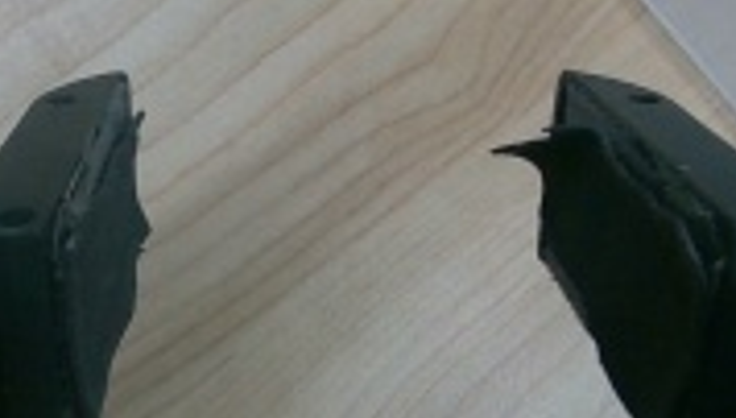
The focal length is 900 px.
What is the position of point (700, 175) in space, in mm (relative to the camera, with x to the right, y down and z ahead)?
(30, -3, 86)

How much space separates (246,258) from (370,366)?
0.028 meters

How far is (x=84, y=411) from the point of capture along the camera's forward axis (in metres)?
0.080

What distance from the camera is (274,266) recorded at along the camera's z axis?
154 mm

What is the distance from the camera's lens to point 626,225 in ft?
0.304

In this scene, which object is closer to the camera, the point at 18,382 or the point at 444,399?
the point at 18,382

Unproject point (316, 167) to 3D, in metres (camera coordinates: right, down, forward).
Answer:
(-0.010, -0.007, 0.158)

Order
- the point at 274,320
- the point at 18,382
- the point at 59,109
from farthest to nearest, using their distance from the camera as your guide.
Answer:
the point at 274,320, the point at 59,109, the point at 18,382

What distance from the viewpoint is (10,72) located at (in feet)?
0.488

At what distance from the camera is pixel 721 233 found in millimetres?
80

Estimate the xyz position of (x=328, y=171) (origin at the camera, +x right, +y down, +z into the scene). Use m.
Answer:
(-0.007, -0.007, 0.159)

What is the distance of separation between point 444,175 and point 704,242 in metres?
0.084

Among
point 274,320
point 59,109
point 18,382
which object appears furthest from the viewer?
point 274,320

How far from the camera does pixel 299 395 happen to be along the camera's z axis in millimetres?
152

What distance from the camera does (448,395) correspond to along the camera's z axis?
158mm

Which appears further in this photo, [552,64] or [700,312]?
[552,64]

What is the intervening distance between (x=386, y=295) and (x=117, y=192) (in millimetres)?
71

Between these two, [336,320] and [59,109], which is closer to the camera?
[59,109]

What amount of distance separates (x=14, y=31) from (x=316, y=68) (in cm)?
5.4

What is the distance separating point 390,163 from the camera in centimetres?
16.1

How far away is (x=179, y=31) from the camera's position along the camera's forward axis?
15.6 centimetres

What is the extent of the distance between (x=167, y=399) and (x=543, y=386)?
0.065 metres
